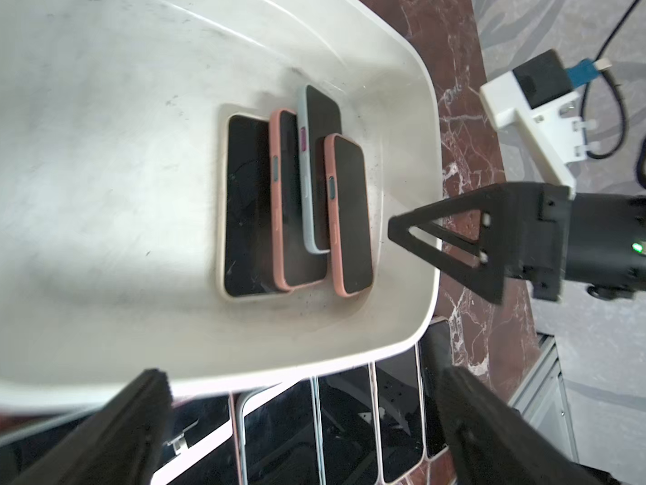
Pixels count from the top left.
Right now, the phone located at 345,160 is 239mm from the gripper tips.
